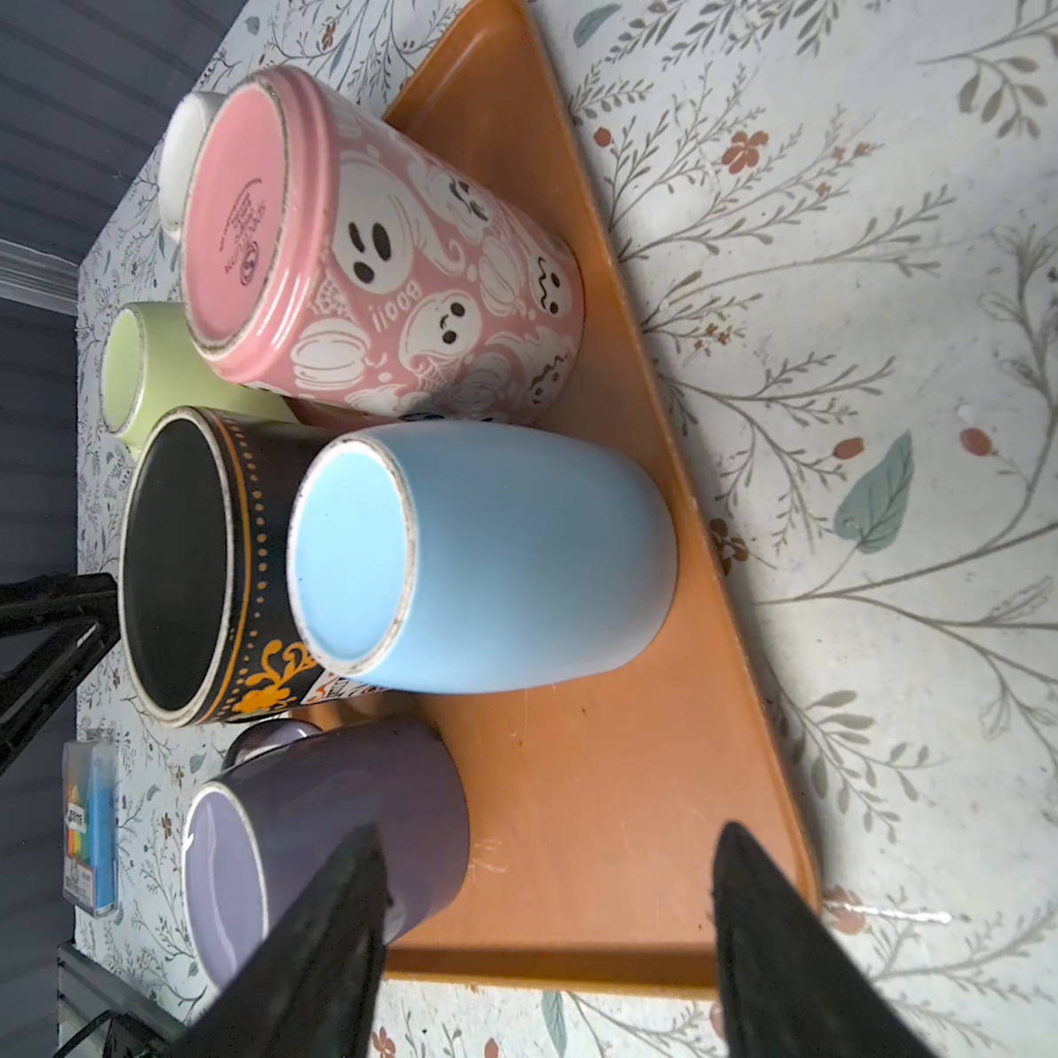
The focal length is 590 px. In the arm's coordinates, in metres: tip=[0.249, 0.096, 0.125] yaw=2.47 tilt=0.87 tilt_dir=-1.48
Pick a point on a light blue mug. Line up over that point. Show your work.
Light blue mug: pixel (477, 541)
Where the gripper would land: (763, 732)
Gap right in the image ~ -0.040 m
Gap up in the image ~ 0.050 m
Image right, in the arm's axes = (cos(yaw), sin(yaw)) = (cos(2.47), sin(2.47)) = (-0.783, 0.622)
Image up, in the arm's axes = (-sin(yaw), cos(yaw)) = (-0.622, -0.783)
Move = gap right * image right + gap up * image up = -0.040 * (-0.783, 0.622) + 0.050 * (-0.622, -0.783) = (0.000, -0.064) m
New position = tip + move = (0.249, 0.096) + (0.000, -0.064) = (0.249, 0.032) m
Length of the move = sqrt(0.000**2 + (-0.064)**2) = 0.064 m
Lined up before the move (within 0.02 m)? 0.064 >= 0.02, so no
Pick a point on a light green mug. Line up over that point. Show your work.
Light green mug: pixel (153, 372)
Where the gripper would land: (763, 732)
Gap right in the image ~ -0.227 m
Gap up in the image ~ 0.128 m
Image right, in the arm's axes = (cos(yaw), sin(yaw)) = (cos(2.47), sin(2.47)) = (-0.783, 0.622)
Image up, in the arm's axes = (-sin(yaw), cos(yaw)) = (-0.622, -0.783)
Move = gap right * image right + gap up * image up = -0.227 * (-0.783, 0.622) + 0.128 * (-0.622, -0.783) = (0.098, -0.241) m
New position = tip + move = (0.249, 0.096) + (0.098, -0.241) = (0.347, -0.145) m
Length of the move = sqrt(0.098**2 + (-0.241)**2) = 0.260 m
Lined up before the move (within 0.02 m)? 0.260 >= 0.02, so no
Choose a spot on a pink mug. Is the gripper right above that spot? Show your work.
Pink mug: pixel (377, 292)
Where the gripper would land: (763, 732)
Gap right in the image ~ -0.073 m
Gap up in the image ~ 0.118 m
Image right, in the arm's axes = (cos(yaw), sin(yaw)) = (cos(2.47), sin(2.47)) = (-0.783, 0.622)
Image up, in the arm's axes = (-sin(yaw), cos(yaw)) = (-0.622, -0.783)
Move = gap right * image right + gap up * image up = -0.073 * (-0.783, 0.622) + 0.118 * (-0.622, -0.783) = (-0.016, -0.138) m
New position = tip + move = (0.249, 0.096) + (-0.016, -0.138) = (0.233, -0.042) m
Length of the move = sqrt((-0.016)**2 + (-0.138)**2) = 0.139 m
Lined up (within 0.02 m)? 0.139 >= 0.02, so no
